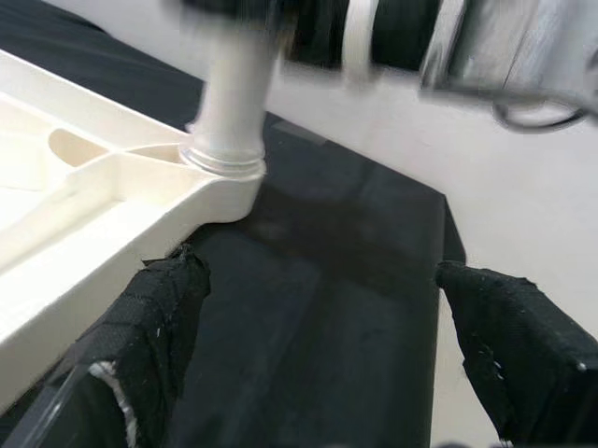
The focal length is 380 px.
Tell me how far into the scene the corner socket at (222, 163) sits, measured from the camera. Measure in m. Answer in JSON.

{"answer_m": 0.257}

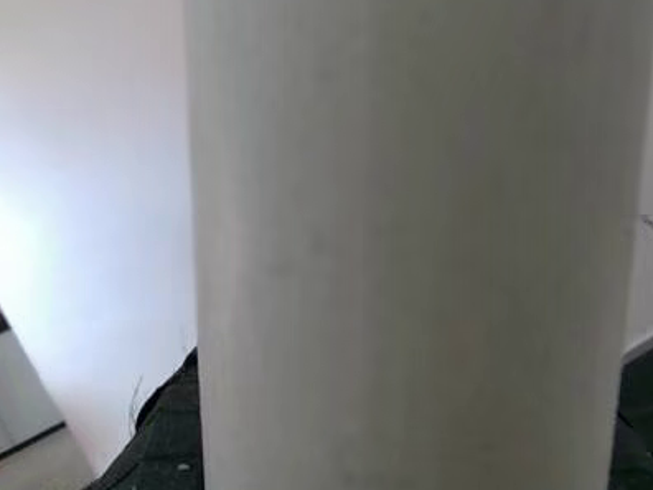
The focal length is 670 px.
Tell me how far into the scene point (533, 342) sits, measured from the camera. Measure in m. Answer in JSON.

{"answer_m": 0.055}

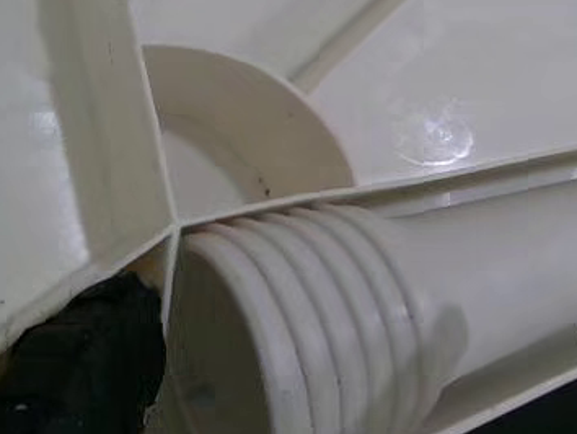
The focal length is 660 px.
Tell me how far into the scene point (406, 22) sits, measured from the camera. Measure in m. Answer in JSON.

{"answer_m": 0.170}

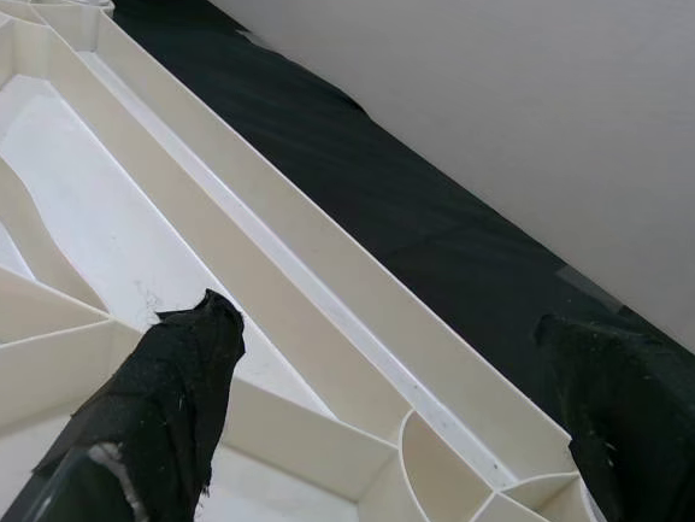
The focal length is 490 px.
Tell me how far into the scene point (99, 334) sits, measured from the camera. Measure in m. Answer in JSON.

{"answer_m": 0.166}

